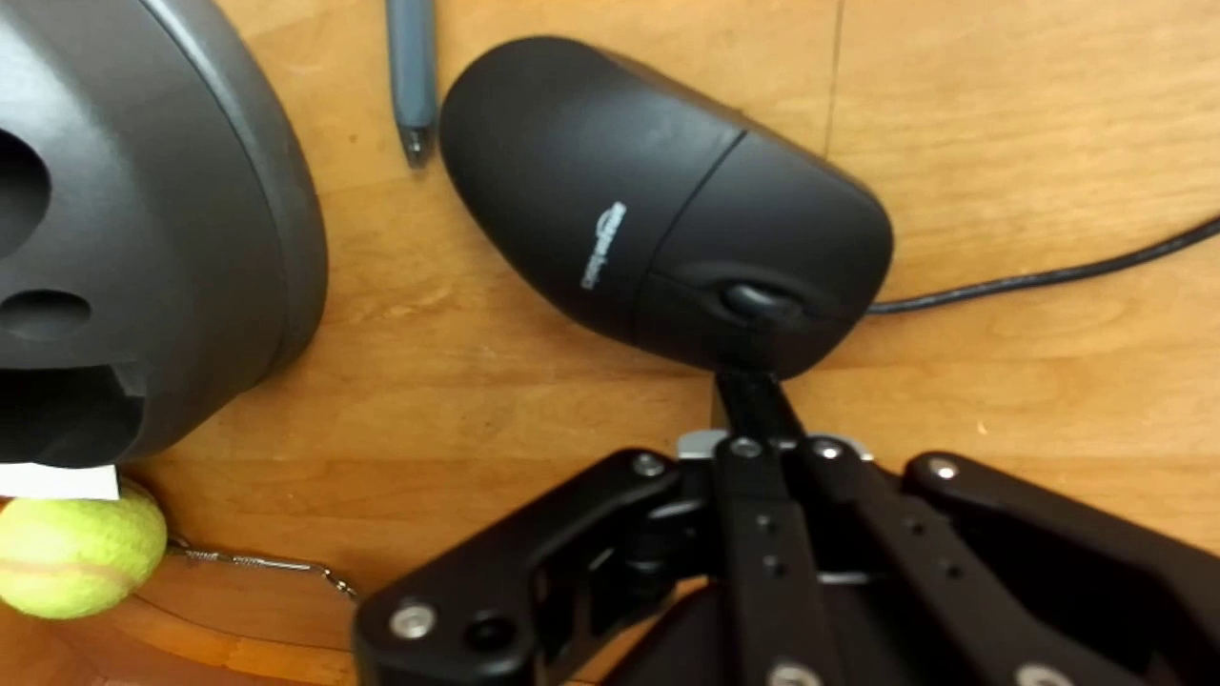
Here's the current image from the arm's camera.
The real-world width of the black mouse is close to 5.7 centimeters.
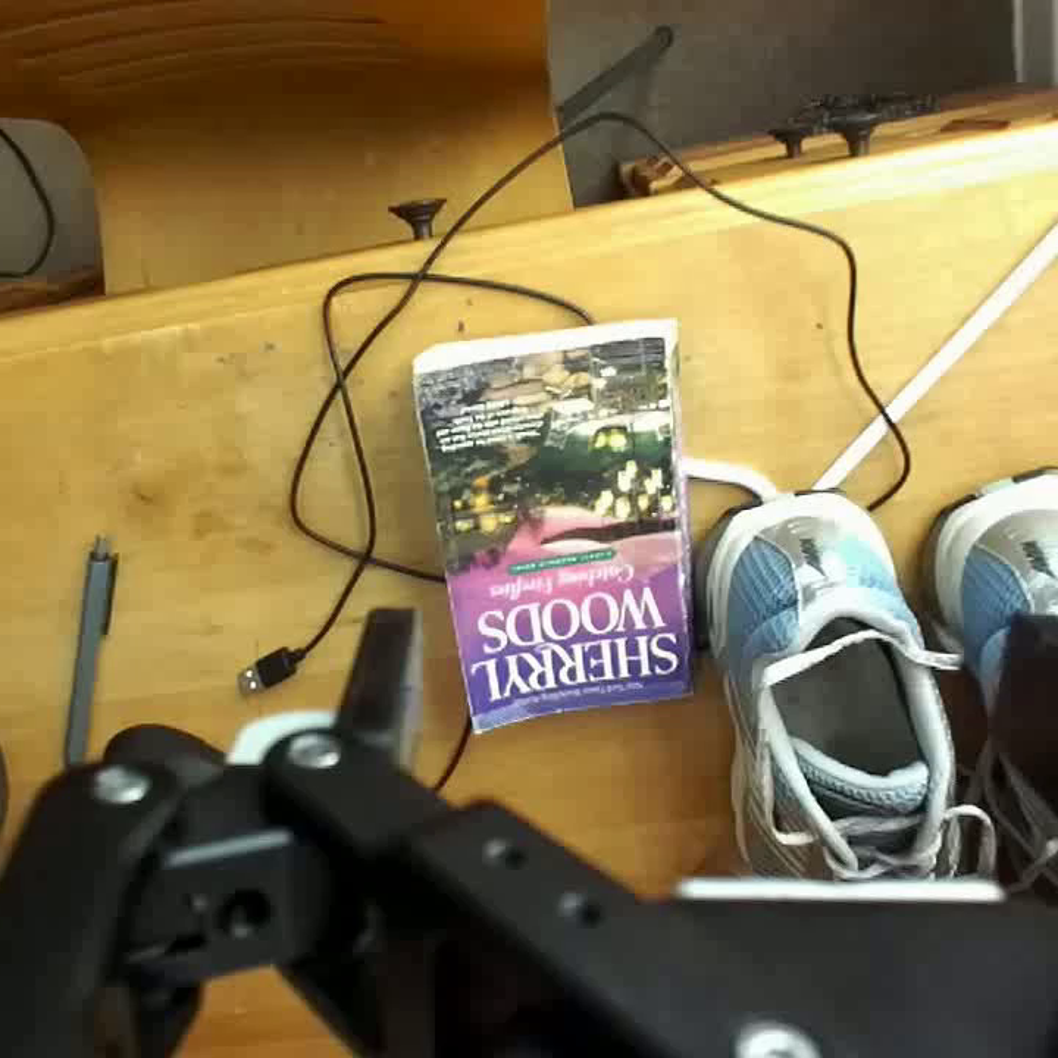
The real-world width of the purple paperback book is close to 10.5 centimeters.
